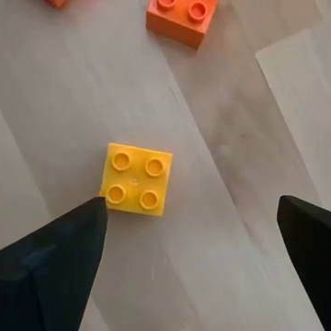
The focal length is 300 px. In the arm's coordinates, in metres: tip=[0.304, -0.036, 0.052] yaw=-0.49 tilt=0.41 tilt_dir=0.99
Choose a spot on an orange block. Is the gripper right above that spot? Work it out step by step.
Orange block: at (184, 18)
Where the gripper would land: (180, 204)
Error right in the picture: about 0.000 m
Error up in the picture: about 0.094 m
Picture right, in the arm's axes = (cos(yaw), sin(yaw)) = (cos(-0.49), sin(-0.49)) = (0.882, -0.471)
Picture up, in the arm's axes = (-sin(yaw), cos(yaw)) = (0.471, 0.882)
Move = error right * picture right + error up * picture up = 0.000 * (0.882, -0.471) + 0.094 * (0.471, 0.882) = (0.044, 0.083) m
New position = tip + move = (0.304, -0.036) + (0.044, 0.083) = (0.348, 0.047) m
Length of the move = sqrt(0.044^2 + 0.083^2) = 0.094 m
Lined up (within 0.02 m)? 0.094 >= 0.02, so no
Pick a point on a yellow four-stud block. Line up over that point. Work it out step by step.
Yellow four-stud block: at (138, 179)
Where the gripper would land: (180, 204)
Error right in the picture: about -0.022 m
Error up in the picture: about 0.013 m
Picture right, in the arm's axes = (cos(yaw), sin(yaw)) = (cos(-0.49), sin(-0.49)) = (0.882, -0.471)
Picture up, in the arm's axes = (-sin(yaw), cos(yaw)) = (0.471, 0.882)
Move = error right * picture right + error up * picture up = -0.022 * (0.882, -0.471) + 0.013 * (0.471, 0.882) = (-0.013, 0.022) m
New position = tip + move = (0.304, -0.036) + (-0.013, 0.022) = (0.291, -0.014) m
Length of the move = sqrt((-0.013)^2 + 0.022^2) = 0.026 m
Lined up to begin with (within 0.02 m)? 0.026 >= 0.02, so no
